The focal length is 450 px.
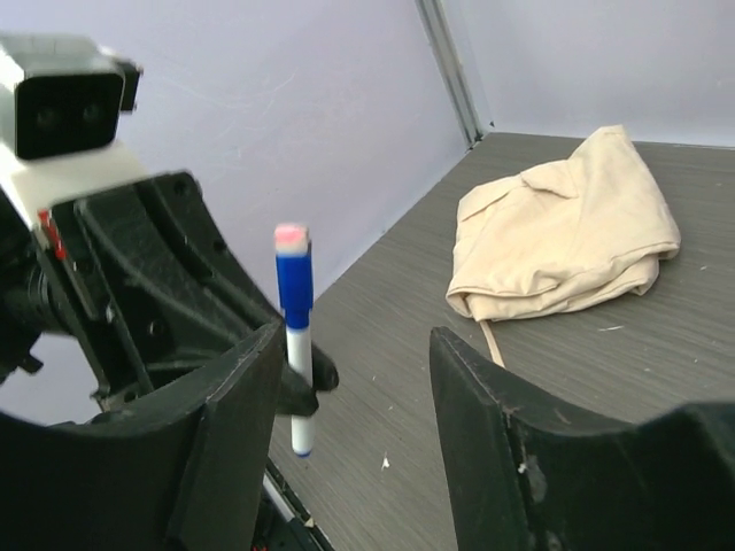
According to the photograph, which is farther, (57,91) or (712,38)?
(712,38)

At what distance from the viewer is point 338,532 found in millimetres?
479

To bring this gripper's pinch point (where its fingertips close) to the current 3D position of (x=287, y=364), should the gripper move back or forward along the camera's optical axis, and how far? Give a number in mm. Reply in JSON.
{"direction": "forward", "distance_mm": 28}

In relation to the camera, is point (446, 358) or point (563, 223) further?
point (563, 223)

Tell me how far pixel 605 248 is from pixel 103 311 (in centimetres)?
51.0

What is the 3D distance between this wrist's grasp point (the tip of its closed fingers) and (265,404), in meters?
0.038

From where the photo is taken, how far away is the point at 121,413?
0.076 metres

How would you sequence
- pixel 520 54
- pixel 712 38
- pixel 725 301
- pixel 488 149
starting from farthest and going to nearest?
pixel 488 149 → pixel 520 54 → pixel 712 38 → pixel 725 301

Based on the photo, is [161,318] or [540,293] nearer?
[161,318]

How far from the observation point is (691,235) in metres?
0.530

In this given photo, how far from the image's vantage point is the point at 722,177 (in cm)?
56.9

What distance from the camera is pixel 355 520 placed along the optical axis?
479mm

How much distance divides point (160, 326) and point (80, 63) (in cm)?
10.9

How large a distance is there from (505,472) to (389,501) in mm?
451

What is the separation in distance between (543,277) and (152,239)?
46.1 centimetres

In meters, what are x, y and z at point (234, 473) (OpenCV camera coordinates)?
(-0.027, 0.041, 0.095)

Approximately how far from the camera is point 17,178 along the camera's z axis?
0.179m

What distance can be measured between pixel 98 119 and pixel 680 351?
520mm

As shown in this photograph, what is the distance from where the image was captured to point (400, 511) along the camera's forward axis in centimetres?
46.3

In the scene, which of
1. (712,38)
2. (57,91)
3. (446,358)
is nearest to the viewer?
(446,358)

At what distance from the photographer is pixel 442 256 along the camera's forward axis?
2.322ft

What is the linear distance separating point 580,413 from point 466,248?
58.0 centimetres

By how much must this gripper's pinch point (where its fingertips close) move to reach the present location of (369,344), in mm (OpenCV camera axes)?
(14, 74, 500)

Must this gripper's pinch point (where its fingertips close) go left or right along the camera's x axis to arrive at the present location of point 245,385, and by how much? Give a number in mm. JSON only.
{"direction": "left", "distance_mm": 24}

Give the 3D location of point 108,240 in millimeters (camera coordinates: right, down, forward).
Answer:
(-98, -16, 174)

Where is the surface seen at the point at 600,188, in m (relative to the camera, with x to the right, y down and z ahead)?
(0.307, -0.118, 0.576)

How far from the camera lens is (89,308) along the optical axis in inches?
7.40
